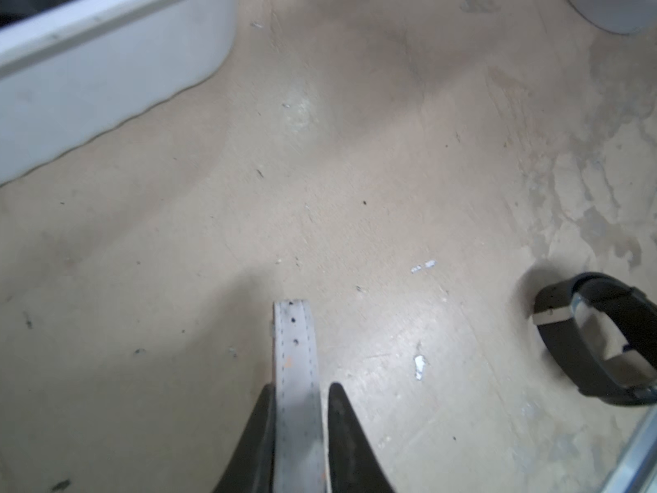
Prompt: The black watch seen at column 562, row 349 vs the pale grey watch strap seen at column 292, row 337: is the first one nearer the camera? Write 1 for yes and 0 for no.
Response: 0

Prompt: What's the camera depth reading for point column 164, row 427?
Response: about 11.6 centimetres

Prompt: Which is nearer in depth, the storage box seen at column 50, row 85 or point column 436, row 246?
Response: the storage box seen at column 50, row 85

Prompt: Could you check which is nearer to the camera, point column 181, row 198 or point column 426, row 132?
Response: point column 181, row 198

